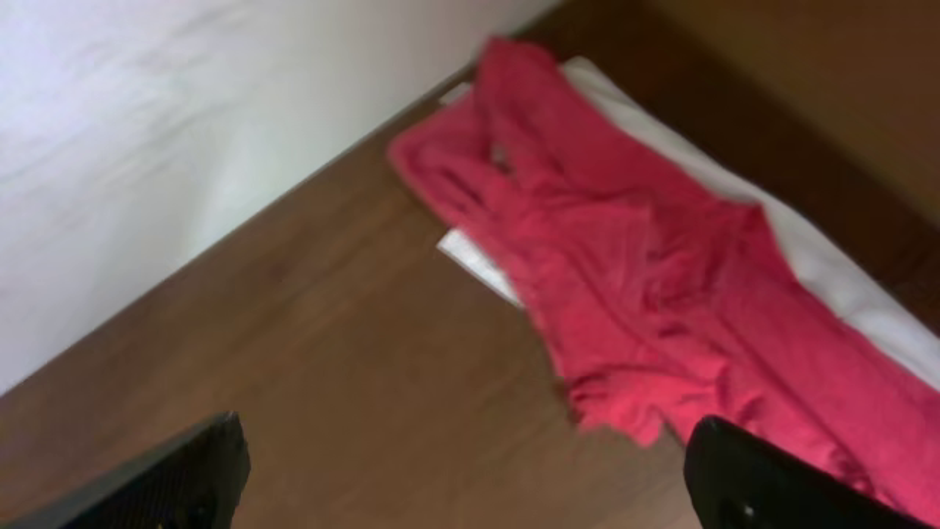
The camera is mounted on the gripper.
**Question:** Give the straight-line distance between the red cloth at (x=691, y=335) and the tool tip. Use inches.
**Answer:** 12.9 in

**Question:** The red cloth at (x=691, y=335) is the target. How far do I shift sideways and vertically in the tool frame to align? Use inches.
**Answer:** right 6.9 in; down 5.3 in

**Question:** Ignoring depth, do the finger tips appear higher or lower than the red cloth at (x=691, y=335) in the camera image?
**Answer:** lower

